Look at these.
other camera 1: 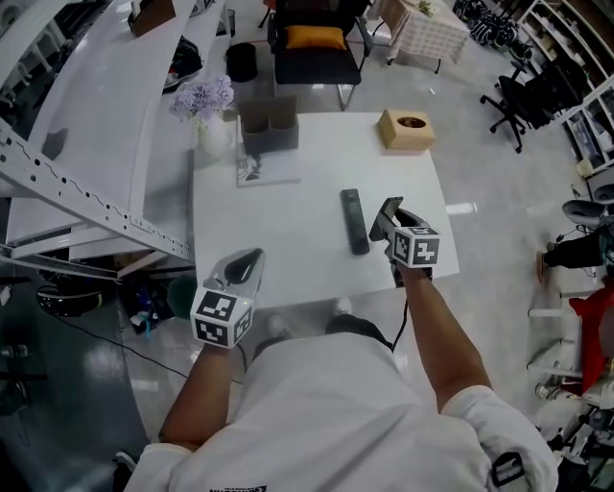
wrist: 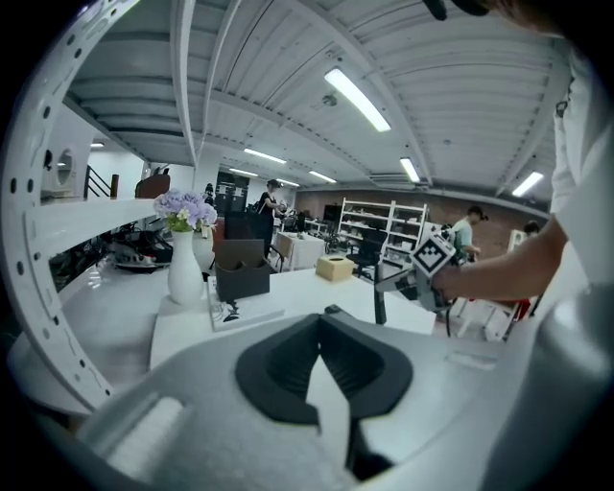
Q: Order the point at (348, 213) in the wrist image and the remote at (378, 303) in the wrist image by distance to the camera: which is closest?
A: the remote at (378, 303) in the wrist image
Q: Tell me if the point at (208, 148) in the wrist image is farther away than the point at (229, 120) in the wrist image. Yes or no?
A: yes
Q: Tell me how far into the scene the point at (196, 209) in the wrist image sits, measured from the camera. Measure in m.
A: ~0.3m
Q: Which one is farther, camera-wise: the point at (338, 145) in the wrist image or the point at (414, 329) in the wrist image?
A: the point at (338, 145) in the wrist image
